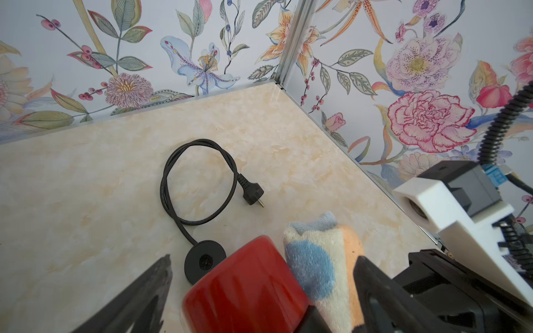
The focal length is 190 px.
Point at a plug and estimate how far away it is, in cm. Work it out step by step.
Location: (252, 190)
Edge pixels: (238, 174), (263, 207)
Span in pixels = √((263 - 238)² + (207 - 174)²) = 41 px
Real span ≈ 7.7 cm
Distance = focal length × real span / span in pixels = 190 × 7.7 / 41 = 35.7 cm
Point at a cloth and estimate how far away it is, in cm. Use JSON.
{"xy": [322, 244], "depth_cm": 14.2}
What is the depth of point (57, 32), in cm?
28.0
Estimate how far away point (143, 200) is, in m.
0.313
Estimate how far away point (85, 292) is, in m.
0.234
